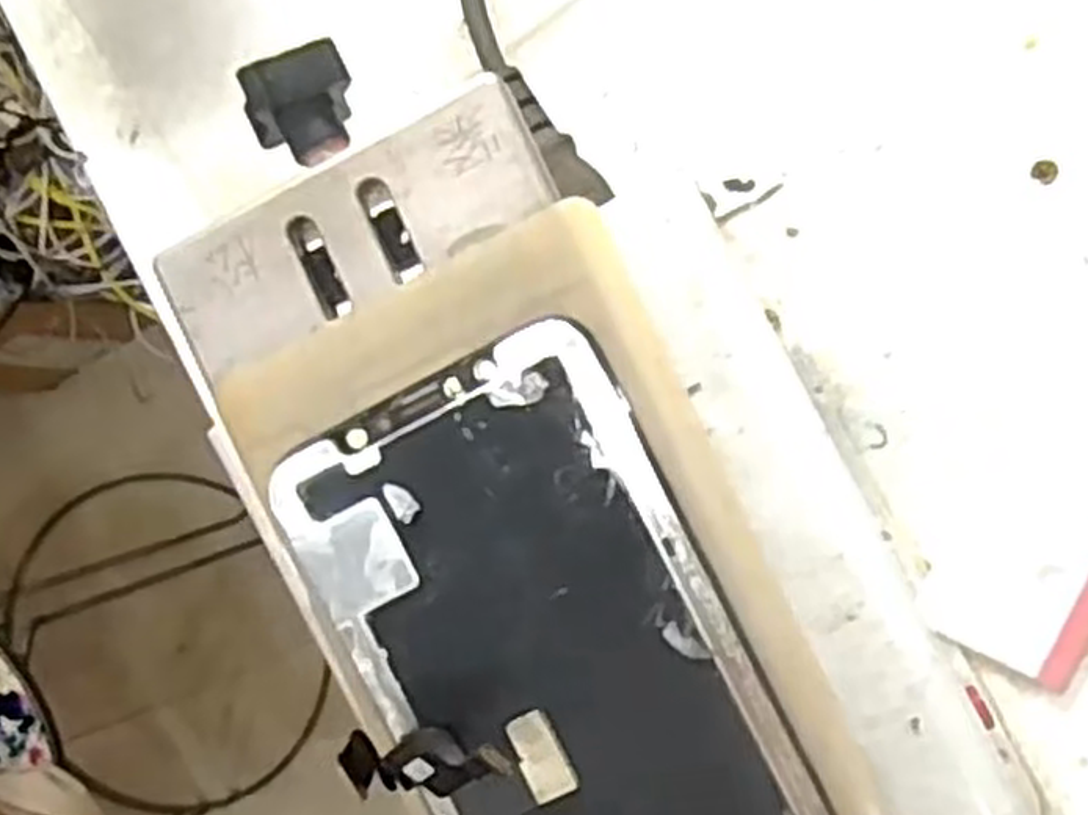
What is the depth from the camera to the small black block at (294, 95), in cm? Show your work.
Edges: (281, 53), (319, 165)
Actual size parallel to the image plane ≈ 2.3 cm
Apparent size = sqrt((319 - 281)^2 + (165 - 53)^2) = 118 px
Focal length ≈ 1130 px
Distance from the camera = focal length * actual size / apparent size = 1130 * 2.3 / 118 = 22.0 cm
